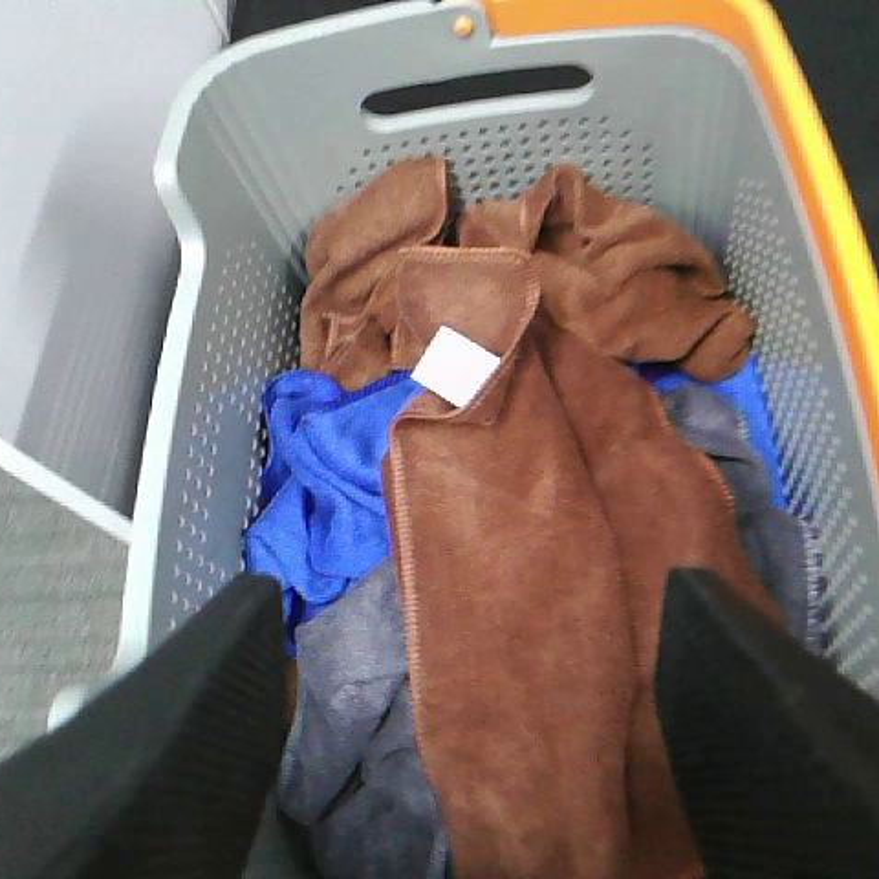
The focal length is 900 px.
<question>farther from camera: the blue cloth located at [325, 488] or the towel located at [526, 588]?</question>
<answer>The blue cloth.</answer>
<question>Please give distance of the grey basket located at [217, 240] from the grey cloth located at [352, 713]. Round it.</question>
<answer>0.22 m.</answer>
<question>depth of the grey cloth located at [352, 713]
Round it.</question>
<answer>0.38 m.</answer>
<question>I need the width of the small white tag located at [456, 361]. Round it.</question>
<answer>0.03 m.</answer>
